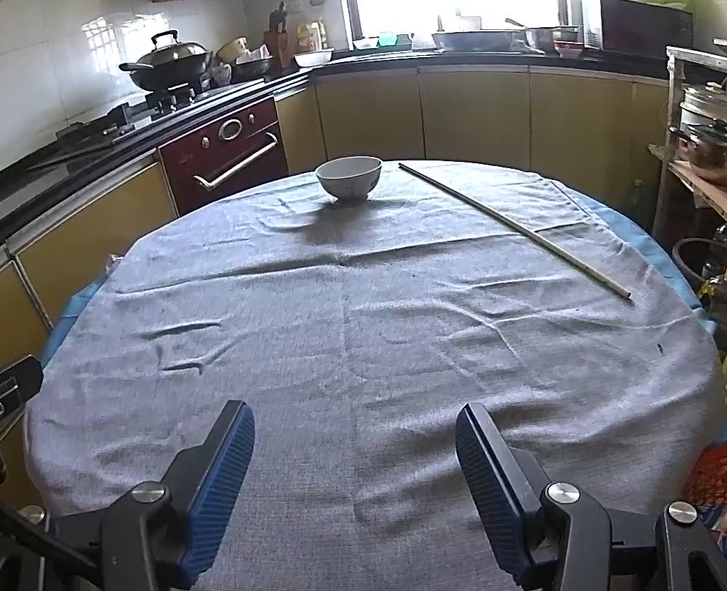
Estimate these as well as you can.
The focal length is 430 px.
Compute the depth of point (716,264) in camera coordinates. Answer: 80.9 cm
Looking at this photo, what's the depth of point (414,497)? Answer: 28.0 cm
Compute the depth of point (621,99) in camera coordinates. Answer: 128.1 cm
